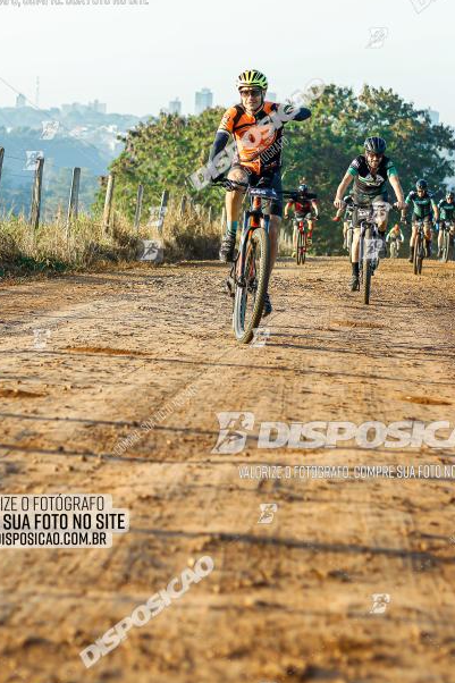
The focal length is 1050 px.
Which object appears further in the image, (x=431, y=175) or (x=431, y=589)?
(x=431, y=175)

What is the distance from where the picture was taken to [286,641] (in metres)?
2.96

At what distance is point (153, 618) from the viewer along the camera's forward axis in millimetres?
3084

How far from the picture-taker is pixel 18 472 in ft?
14.5

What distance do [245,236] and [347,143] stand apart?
63.2 metres

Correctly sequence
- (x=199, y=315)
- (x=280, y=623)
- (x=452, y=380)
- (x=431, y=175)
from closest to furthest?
(x=280, y=623), (x=452, y=380), (x=199, y=315), (x=431, y=175)

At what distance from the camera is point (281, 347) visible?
29.1ft

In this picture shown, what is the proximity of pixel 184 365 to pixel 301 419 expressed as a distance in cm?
185

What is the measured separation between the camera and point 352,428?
225 inches

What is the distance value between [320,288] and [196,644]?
1311 centimetres

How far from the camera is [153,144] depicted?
76561 millimetres

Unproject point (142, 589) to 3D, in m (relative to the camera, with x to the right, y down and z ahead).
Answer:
(-0.26, 0.76, 3.27)

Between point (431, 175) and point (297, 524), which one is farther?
point (431, 175)

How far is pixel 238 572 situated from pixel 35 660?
87cm

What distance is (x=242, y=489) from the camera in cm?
440

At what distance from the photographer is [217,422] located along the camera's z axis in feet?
18.5

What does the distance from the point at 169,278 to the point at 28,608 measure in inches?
552

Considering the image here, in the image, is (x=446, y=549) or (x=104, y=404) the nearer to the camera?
(x=446, y=549)

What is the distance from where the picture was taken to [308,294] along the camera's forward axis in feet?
48.1

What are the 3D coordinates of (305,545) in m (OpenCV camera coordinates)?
(0.28, 0.72, 3.76)

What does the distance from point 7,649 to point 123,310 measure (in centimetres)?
853

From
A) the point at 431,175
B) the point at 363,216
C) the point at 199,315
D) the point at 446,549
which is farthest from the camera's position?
the point at 431,175

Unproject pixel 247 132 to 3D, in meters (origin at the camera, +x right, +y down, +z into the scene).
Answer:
(0.18, -1.85, 9.20)
